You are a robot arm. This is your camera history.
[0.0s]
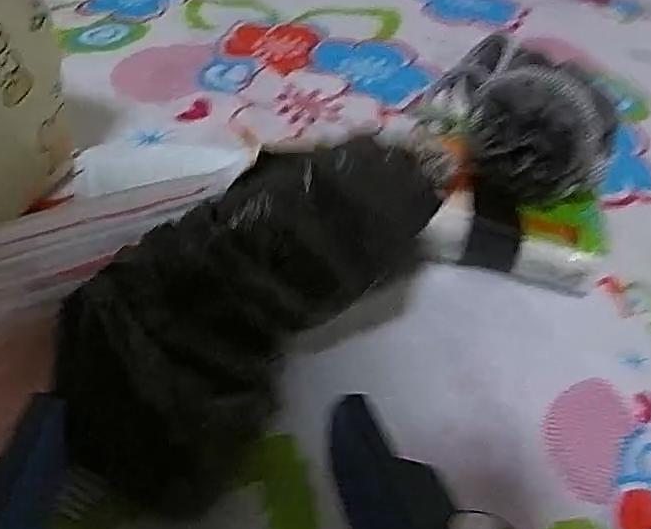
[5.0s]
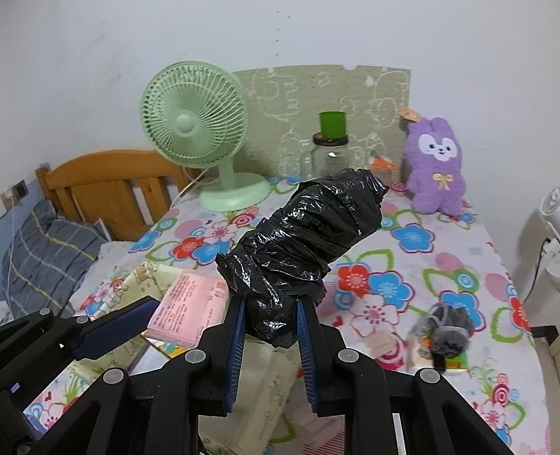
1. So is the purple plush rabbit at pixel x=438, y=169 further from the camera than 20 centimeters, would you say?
Yes
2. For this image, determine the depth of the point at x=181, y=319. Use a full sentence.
The point at x=181, y=319 appears at a camera distance of 13.4 centimeters.
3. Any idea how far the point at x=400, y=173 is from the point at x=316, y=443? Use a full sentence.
The point at x=400, y=173 and the point at x=316, y=443 sit about 60.0 centimeters from each other.
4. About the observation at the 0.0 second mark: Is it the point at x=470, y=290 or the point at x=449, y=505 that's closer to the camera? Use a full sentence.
Of the two, the point at x=470, y=290 and the point at x=449, y=505, the one nearest the camera is the point at x=449, y=505.
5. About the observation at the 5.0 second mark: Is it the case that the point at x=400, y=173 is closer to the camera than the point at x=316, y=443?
No
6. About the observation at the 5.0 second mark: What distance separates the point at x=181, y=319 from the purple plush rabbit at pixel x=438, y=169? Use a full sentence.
A straight line from the point at x=181, y=319 to the purple plush rabbit at pixel x=438, y=169 would be 52.5 centimeters long.
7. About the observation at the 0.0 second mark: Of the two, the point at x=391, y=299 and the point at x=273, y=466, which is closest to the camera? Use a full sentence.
In the depth comparison of the point at x=391, y=299 and the point at x=273, y=466, the closer one is the point at x=273, y=466.
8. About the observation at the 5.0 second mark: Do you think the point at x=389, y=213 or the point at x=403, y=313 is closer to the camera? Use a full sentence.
Of the point at x=389, y=213 and the point at x=403, y=313, nearest the camera position is the point at x=403, y=313.
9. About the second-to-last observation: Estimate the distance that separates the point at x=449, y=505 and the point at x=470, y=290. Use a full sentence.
Measured point to point, the point at x=449, y=505 and the point at x=470, y=290 are 10.8 centimeters apart.
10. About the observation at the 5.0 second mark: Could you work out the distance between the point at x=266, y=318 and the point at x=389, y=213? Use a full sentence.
The segment joining the point at x=266, y=318 and the point at x=389, y=213 has a length of 45.9 centimeters.
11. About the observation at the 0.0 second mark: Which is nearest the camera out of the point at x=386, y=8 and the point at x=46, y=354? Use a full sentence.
Between the point at x=386, y=8 and the point at x=46, y=354, the one that comes first in depth is the point at x=46, y=354.
